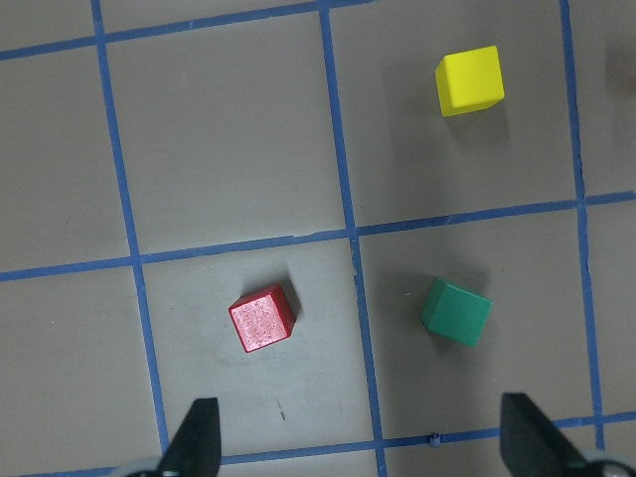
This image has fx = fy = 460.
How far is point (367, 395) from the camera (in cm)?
50.8
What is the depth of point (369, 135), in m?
0.486
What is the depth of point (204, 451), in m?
0.127
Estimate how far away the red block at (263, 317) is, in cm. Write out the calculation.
Real size: about 5.9 cm
Edge pixels: (237, 329), (289, 307)
Size in the image = sqrt((289 - 237)^2 + (329 - 307)^2) = 56 px
Distance = focal length * real size / size in the image = 460 * 5.9 / 56 = 48.5 cm
